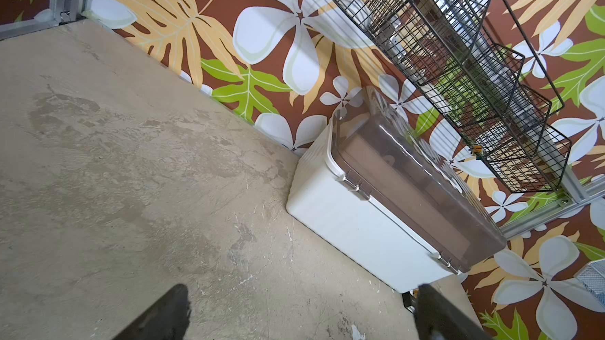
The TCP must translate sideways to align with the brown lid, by twelve centimetres right.
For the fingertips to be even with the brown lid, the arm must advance twenty-three centimetres.
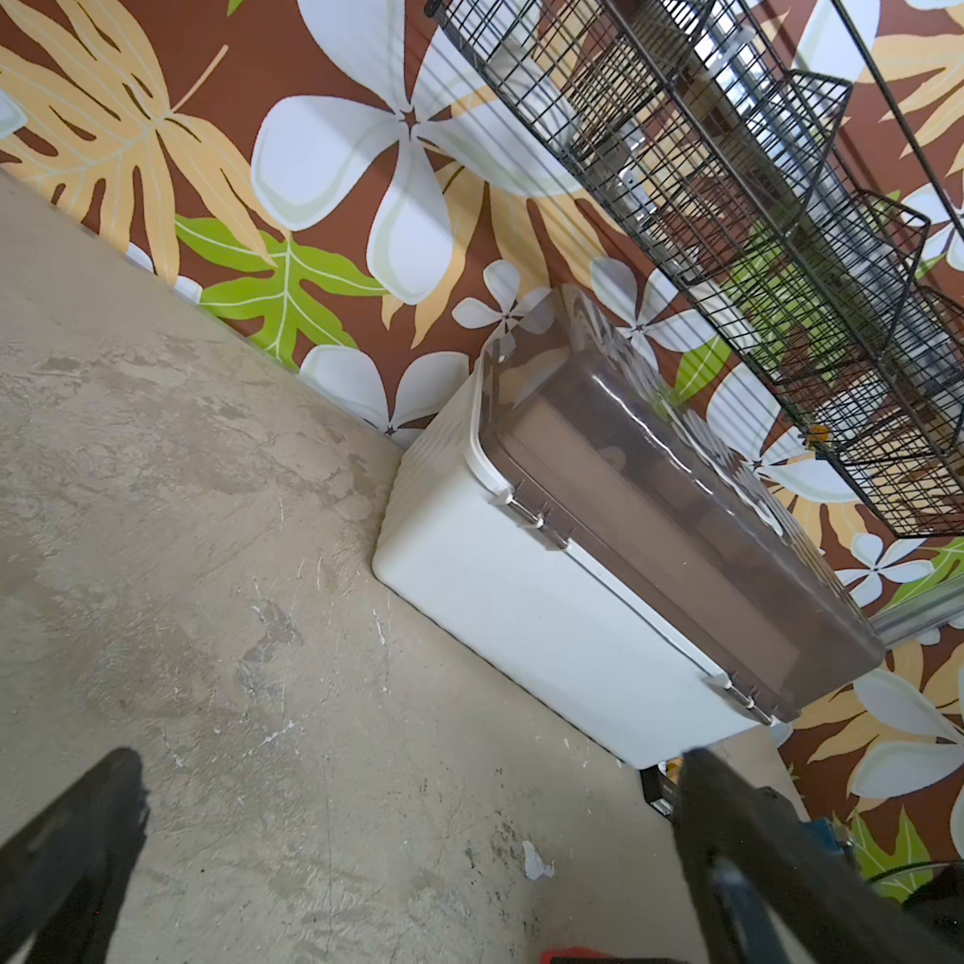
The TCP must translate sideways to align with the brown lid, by thirteen centimetres right.
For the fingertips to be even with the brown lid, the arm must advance twenty-four centimetres.
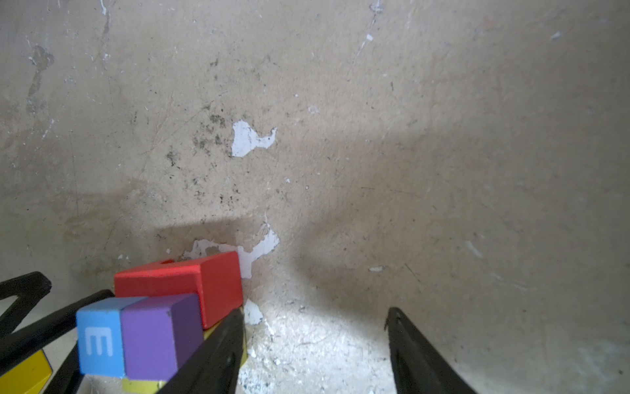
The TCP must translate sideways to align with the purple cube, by six centimetres left.
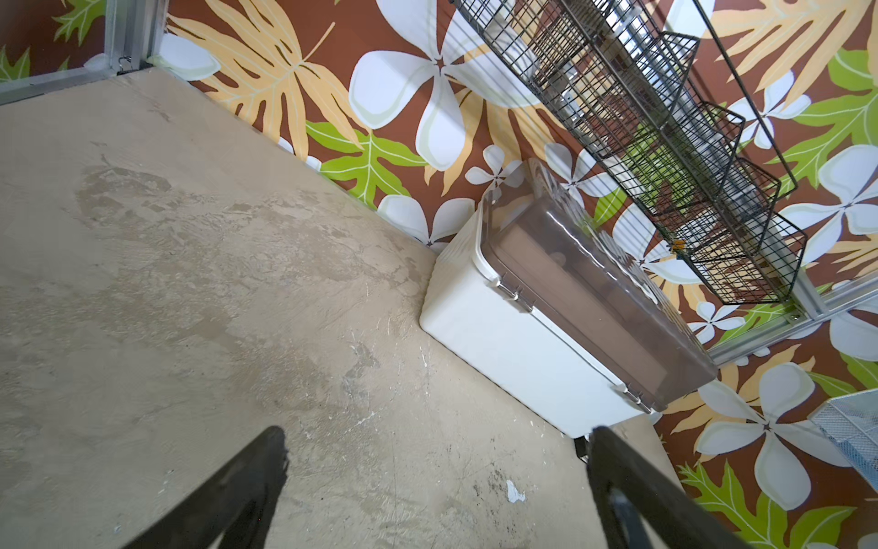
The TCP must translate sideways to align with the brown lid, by thirteen centimetres right.
